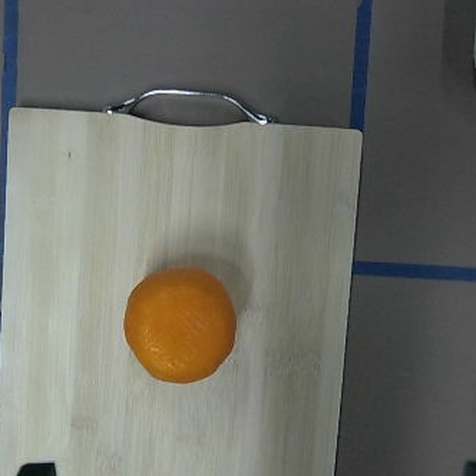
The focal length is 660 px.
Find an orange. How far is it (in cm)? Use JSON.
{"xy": [181, 320], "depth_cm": 39.4}
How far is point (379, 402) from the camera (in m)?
0.48
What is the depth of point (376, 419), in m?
0.48
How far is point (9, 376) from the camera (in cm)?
47.2
